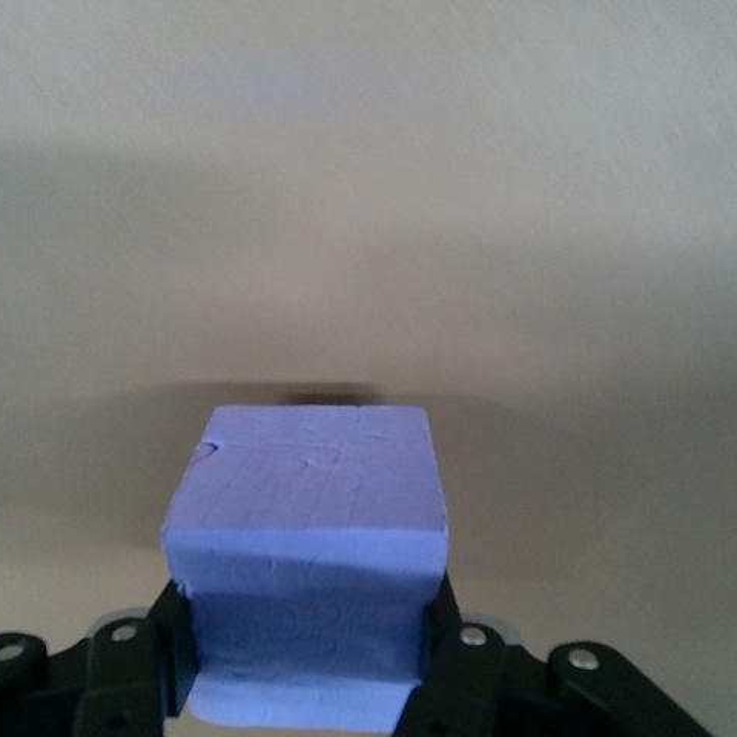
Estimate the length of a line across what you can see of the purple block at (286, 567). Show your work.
Actual size ≈ 5.6 cm
Edges: (169, 566), (442, 570)
Apparent size = √((442 − 169)² + (570 − 566)²) = 273 px
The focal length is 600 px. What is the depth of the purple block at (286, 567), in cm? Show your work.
Depth = focal length × actual size ÷ apparent size = 600 × 5.6 ÷ 273 = 12.3 cm
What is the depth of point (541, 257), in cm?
17.8
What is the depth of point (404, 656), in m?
0.129
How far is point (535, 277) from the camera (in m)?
0.180
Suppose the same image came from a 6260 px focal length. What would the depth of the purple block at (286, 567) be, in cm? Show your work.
Depth = focal length × actual size ÷ apparent size = 6260 × 5.6 ÷ 273 = 128.4 cm
